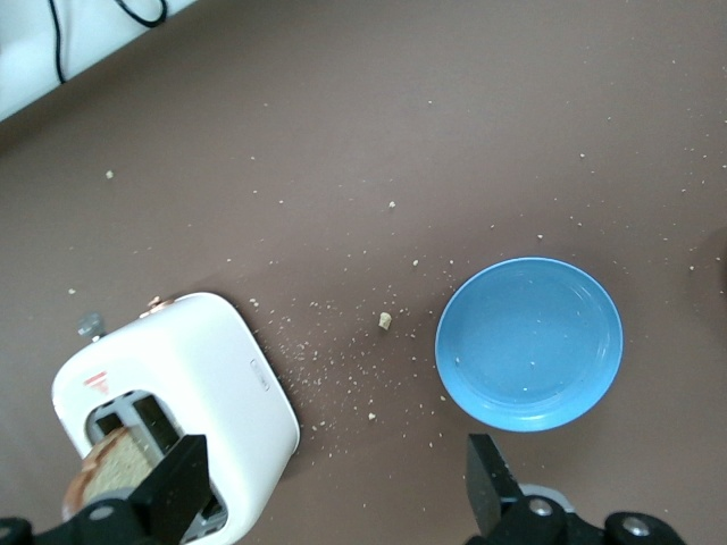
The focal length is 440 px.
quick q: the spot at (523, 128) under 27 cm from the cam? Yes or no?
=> no
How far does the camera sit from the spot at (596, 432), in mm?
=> 508 mm
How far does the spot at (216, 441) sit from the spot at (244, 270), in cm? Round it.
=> 20 cm
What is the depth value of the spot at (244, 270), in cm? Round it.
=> 52 cm
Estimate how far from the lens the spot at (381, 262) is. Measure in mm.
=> 497 mm
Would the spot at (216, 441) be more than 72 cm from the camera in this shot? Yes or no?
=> no
